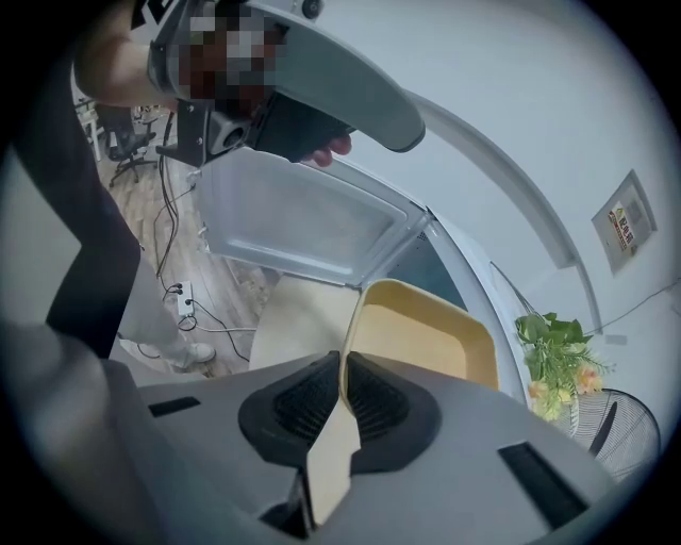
**What's the distance to the point at [259, 218] from the camera position? Give it in centimetres. Format: JSON**
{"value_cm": 24.2}

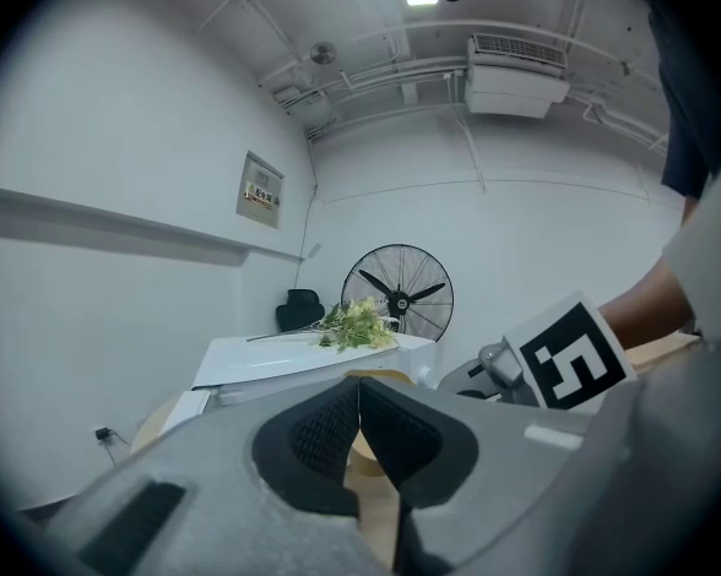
**What's the distance to the point at [335, 211] from the camera position? Give it in centimetres. Format: JSON**
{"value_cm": 188.7}

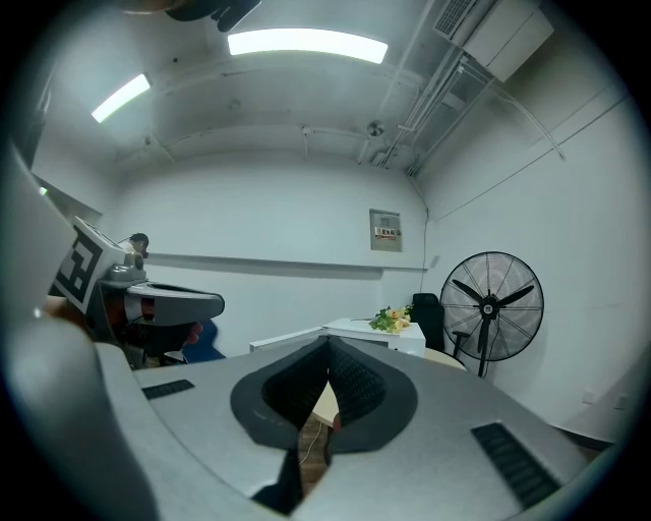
**What's the distance to the point at [304, 285] from the camera position? Give it in centimetres. Format: JSON**
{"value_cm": 175.0}

